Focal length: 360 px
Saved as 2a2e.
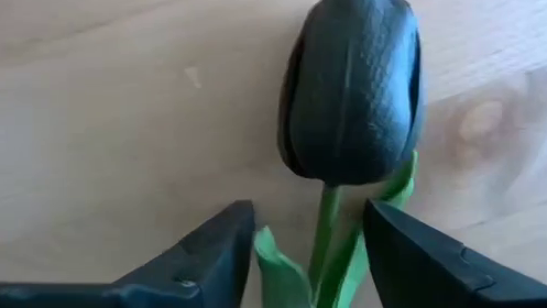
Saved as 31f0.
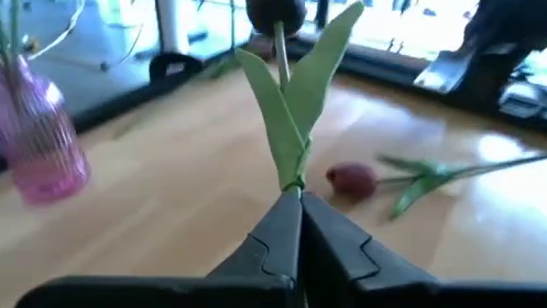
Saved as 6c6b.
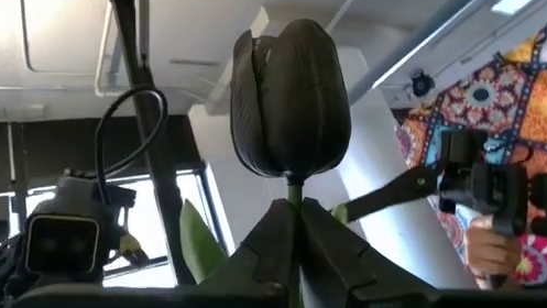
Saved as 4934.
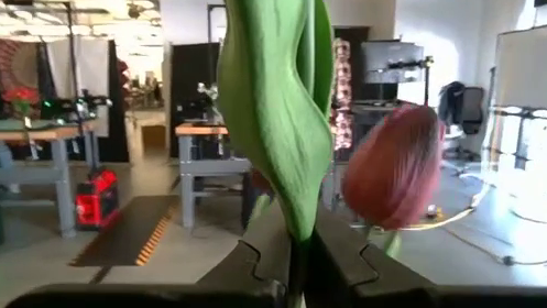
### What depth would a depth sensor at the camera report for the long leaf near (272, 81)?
6.6 cm

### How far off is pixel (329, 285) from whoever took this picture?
7.0 cm

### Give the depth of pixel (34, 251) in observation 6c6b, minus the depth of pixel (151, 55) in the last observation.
-457.0 cm

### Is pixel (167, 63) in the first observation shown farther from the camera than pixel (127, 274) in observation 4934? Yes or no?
No

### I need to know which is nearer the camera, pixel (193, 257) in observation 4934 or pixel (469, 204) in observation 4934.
Pixel (193, 257) in observation 4934

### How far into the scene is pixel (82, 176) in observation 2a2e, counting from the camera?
9.8 cm

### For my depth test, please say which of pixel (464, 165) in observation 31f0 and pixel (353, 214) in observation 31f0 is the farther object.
Pixel (464, 165) in observation 31f0

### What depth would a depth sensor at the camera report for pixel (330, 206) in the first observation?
10.1 cm

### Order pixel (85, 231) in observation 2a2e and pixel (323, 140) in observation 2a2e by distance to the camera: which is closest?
Pixel (323, 140) in observation 2a2e

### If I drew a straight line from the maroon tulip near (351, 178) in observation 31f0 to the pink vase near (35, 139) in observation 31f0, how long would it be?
27.3 cm

